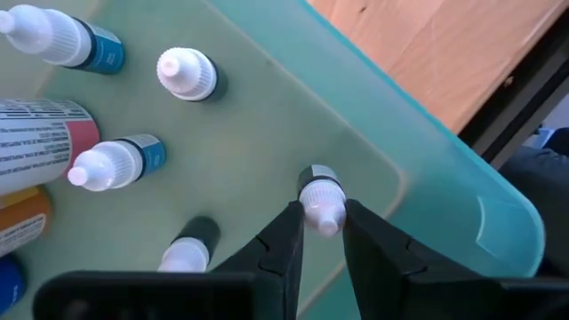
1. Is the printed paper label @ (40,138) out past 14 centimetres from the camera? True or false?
False.
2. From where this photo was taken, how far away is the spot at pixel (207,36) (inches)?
Its depth is about 5 inches.
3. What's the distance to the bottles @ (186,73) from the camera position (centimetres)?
9 centimetres.
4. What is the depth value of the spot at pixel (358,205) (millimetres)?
Around 98 millimetres.
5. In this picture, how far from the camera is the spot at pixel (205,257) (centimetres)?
Around 11 centimetres.
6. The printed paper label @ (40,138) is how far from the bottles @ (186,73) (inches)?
I get 2 inches.
